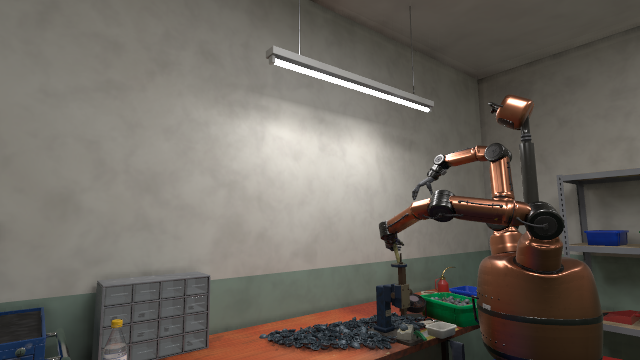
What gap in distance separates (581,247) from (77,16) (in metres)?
3.18

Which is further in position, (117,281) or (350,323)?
(350,323)

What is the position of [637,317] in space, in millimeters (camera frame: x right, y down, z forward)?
(2130, 922, 2374)

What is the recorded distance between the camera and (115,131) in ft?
4.98

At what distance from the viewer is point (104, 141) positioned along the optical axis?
4.882 feet

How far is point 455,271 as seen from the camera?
9.830ft

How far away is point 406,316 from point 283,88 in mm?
1455

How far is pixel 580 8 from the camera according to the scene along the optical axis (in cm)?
240.6

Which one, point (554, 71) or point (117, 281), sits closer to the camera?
point (117, 281)

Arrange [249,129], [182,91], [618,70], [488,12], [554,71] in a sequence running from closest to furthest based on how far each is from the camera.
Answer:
[182,91], [249,129], [488,12], [618,70], [554,71]

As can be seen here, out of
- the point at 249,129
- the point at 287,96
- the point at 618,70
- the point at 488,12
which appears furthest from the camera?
the point at 618,70

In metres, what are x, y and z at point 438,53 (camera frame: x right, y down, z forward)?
(1.013, -1.082, 3.026)

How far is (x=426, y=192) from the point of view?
112.58 inches

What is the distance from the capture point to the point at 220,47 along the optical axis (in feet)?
6.11

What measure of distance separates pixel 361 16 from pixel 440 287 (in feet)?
6.62

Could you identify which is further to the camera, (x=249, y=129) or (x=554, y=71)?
(x=554, y=71)

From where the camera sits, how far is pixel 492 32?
269.9 centimetres

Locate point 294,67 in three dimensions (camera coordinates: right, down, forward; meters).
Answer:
(-0.122, -0.538, 1.691)

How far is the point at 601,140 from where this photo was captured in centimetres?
275.5

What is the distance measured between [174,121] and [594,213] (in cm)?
307.7

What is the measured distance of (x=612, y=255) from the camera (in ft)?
8.71

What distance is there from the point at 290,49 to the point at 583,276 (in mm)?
1819

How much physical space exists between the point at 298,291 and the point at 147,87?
4.286ft
